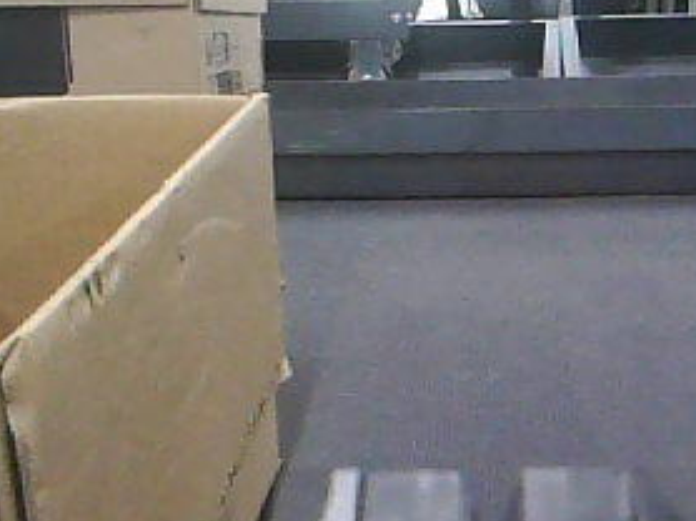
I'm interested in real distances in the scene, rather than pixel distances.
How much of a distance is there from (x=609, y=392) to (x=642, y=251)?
0.22m

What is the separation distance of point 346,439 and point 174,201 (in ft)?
0.89

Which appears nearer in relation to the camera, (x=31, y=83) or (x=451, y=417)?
(x=451, y=417)

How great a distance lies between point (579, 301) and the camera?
0.81m

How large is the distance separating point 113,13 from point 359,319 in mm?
373

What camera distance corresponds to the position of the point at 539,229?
94.6cm

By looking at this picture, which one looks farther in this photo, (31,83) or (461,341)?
(31,83)

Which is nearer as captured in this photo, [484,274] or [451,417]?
[451,417]

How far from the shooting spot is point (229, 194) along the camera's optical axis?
51.9cm

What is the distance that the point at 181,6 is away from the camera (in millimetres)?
1015

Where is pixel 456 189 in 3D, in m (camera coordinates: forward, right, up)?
(1.026, 0.091, 0.060)

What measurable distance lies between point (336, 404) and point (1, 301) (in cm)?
18.8

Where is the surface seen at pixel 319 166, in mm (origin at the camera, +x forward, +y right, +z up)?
(1028, -23, 78)

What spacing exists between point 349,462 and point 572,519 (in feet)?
1.83

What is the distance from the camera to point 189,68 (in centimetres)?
103.5

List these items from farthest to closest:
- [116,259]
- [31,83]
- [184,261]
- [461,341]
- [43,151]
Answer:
[31,83], [461,341], [43,151], [184,261], [116,259]

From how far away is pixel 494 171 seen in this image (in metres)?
1.01

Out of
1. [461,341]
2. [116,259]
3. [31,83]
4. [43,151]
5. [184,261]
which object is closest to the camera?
[116,259]

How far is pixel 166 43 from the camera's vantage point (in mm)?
1030

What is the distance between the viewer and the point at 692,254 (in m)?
0.88

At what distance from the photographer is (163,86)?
1.04 meters

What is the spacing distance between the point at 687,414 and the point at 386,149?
41.9cm

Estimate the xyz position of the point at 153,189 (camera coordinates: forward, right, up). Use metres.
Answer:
(0.619, -0.094, 0.035)
